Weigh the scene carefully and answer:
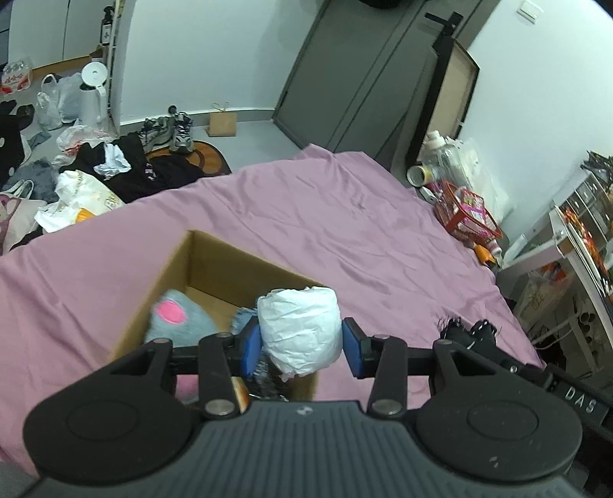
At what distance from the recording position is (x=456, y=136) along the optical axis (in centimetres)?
91.1

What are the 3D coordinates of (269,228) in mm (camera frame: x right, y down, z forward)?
(-50, -39, 410)

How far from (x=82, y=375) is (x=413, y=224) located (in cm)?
59.4

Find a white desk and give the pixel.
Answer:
(556,245)

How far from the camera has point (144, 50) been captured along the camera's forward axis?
77.1 cm

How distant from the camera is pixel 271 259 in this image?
0.374 meters

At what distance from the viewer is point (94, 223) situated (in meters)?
0.302

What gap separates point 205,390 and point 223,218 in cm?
33.5

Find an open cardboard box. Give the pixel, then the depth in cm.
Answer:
(226,257), 27.0 cm

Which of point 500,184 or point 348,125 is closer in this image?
point 500,184

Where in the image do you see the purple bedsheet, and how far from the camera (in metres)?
(345, 238), 0.456 metres

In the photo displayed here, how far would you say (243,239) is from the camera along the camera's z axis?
0.375 m

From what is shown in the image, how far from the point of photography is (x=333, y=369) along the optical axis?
0.317m

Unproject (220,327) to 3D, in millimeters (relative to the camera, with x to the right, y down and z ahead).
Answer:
(-92, 79, 299)

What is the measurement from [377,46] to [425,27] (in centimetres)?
25.0

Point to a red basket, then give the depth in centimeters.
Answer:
[467,217], 59.1 centimeters

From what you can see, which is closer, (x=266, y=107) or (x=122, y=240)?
(x=122, y=240)

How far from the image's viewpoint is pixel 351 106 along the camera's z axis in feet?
3.946

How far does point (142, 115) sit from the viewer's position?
1.016 meters

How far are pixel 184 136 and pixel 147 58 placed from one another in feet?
1.318

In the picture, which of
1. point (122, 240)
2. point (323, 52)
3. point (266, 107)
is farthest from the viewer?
point (266, 107)
